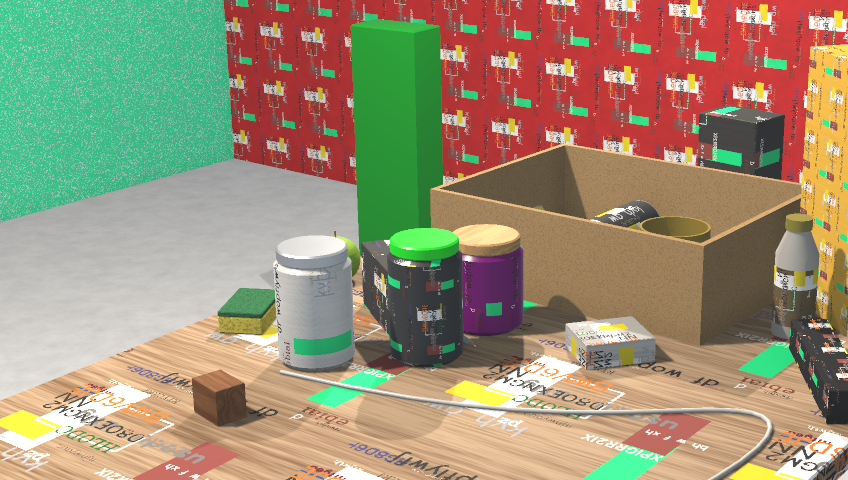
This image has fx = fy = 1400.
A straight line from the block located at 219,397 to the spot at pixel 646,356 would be 0.47 meters long.
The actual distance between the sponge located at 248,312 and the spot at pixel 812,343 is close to 0.64 meters.
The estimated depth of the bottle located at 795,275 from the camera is 1.59 meters.
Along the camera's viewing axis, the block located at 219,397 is 1.41 meters out.
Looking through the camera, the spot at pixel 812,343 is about 1.50 meters away.
